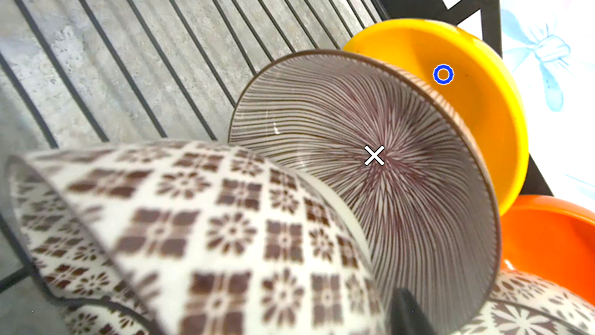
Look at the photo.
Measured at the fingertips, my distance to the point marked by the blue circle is 100 mm.
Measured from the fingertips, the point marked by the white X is 73 mm away.
